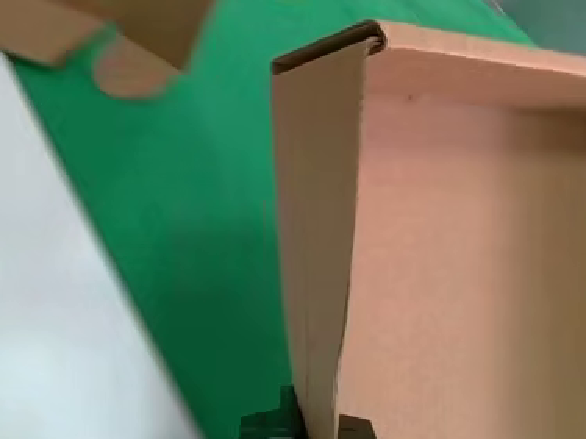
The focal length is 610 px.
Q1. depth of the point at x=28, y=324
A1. I'd say 0.242 m.

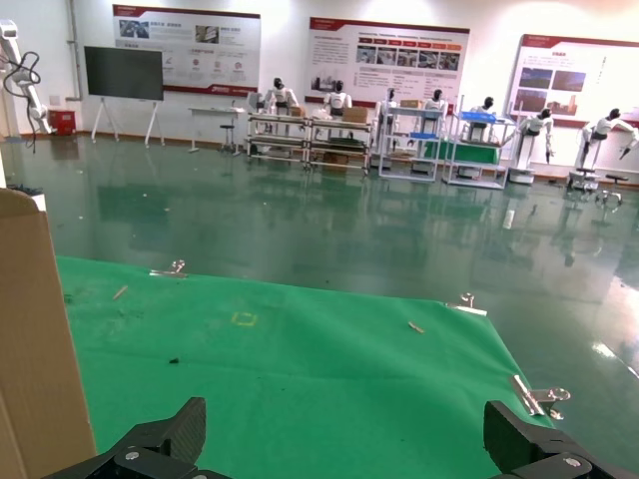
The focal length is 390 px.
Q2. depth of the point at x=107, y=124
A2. I'd say 5.715 m.

